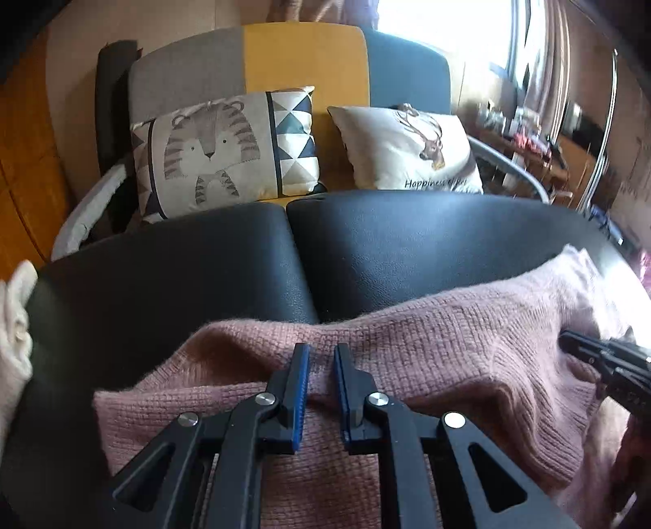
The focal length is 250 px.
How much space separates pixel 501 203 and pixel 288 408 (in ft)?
1.448

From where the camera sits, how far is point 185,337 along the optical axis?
159mm

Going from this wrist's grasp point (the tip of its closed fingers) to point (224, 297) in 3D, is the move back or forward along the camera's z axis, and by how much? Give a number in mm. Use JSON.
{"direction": "forward", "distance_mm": 54}

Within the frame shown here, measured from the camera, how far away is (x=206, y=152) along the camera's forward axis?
19.85 inches

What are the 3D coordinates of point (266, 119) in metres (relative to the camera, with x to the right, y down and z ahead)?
(-0.134, -0.409, 0.510)

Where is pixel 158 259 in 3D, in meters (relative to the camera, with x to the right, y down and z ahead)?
(-0.158, -0.025, 0.207)

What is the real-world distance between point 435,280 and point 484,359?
113 mm

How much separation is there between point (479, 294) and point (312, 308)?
0.119 meters

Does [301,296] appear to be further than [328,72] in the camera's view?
No

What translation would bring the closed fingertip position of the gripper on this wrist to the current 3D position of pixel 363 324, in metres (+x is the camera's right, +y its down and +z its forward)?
(0.023, -0.013, 0.002)

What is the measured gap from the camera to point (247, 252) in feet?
0.711

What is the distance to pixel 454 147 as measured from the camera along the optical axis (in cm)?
63.4

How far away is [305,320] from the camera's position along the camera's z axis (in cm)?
17.7

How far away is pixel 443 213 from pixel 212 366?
0.956 feet

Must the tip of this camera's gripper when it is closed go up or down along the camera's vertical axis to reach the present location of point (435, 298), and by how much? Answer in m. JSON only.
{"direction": "up", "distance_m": 0.027}

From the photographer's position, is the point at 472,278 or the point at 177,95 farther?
the point at 177,95

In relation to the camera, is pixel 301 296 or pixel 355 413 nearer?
pixel 355 413

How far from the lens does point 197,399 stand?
9.4cm

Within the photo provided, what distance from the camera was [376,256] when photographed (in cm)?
22.0

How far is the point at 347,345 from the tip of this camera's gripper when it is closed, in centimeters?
1.8

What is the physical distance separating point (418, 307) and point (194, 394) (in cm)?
12.5

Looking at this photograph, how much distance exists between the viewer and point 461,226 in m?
0.263

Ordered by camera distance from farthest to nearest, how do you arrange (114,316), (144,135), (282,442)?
(144,135) > (114,316) > (282,442)

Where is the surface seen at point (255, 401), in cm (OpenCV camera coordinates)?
(-2.2, 3.9, 7.6)

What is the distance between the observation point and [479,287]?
5.81 inches

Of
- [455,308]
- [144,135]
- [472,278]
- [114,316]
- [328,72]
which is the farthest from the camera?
[328,72]

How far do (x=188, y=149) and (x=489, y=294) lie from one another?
654 mm
